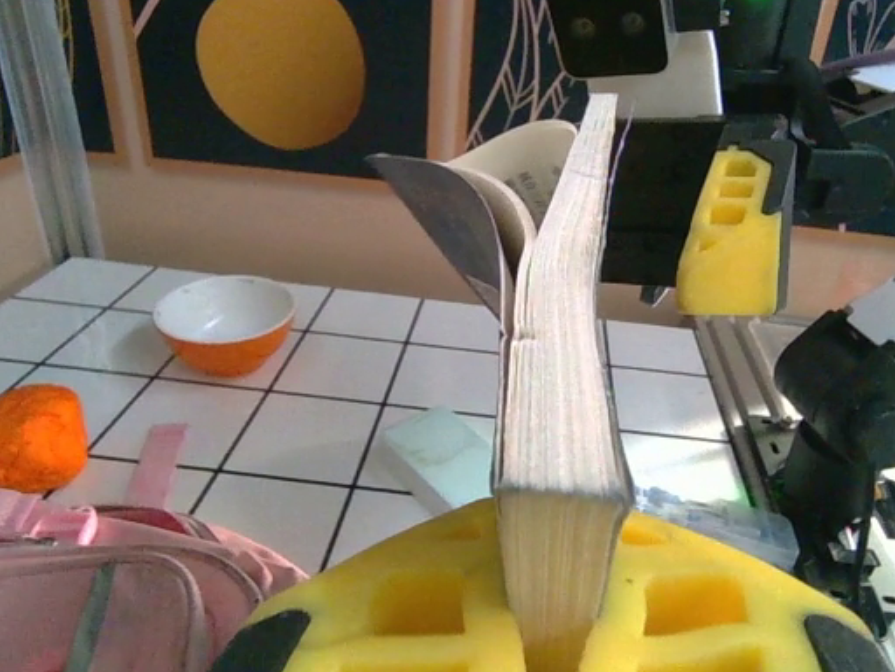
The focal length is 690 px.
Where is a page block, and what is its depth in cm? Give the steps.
Pixel: (560, 391)
Edges: (502, 402), (610, 397)
Span in pixels = sqrt((610 - 502)^2 + (402 - 397)^2) = 108 px
Real span: about 1.1 cm
Depth = focal length * real span / span in pixels = 690 * 1.1 / 108 = 7.0 cm
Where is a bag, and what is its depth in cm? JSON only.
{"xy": [105, 583], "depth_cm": 32.6}
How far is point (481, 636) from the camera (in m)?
0.064
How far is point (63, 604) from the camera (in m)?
0.317
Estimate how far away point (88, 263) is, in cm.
75.7
